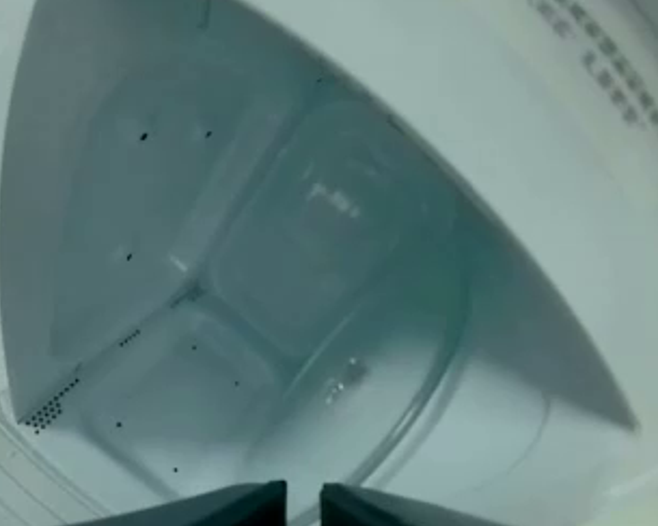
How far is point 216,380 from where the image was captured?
12.73 inches

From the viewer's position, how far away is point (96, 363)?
22.7 cm

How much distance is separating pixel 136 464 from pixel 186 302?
181 mm

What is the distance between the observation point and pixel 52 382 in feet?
0.58

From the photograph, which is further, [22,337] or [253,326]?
[253,326]

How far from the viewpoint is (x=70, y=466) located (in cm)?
16.2

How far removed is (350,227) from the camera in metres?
0.32

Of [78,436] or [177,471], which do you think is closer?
[78,436]

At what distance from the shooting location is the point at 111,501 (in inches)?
6.65

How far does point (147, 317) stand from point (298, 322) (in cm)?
16.6

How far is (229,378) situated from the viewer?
0.34 meters

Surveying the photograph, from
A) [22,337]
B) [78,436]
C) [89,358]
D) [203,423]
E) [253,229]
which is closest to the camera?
[22,337]

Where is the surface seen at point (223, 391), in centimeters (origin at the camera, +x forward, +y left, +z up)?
(32.0, 11.4, -13.7)

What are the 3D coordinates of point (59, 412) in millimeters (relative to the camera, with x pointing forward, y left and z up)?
(180, 203, -106)

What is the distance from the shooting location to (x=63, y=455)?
0.16 metres

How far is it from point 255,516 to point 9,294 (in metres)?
0.13

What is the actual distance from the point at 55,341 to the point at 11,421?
0.08 meters

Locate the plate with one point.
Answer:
[419,322]
